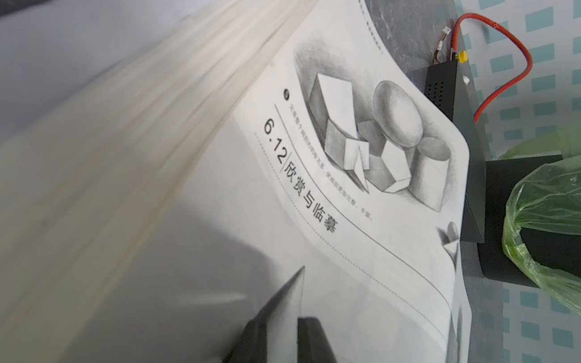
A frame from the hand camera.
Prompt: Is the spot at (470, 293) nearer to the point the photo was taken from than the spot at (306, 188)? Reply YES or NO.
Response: NO.

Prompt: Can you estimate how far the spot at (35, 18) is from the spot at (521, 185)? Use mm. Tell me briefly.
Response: It comes to 473 millimeters.

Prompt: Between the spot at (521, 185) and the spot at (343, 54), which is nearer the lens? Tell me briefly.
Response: The spot at (343, 54) is nearer the lens.

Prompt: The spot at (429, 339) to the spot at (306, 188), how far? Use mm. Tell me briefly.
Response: Looks like 112 millimeters.

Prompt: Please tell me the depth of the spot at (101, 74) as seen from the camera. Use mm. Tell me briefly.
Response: The camera is 67 millimeters from the spot at (101, 74).

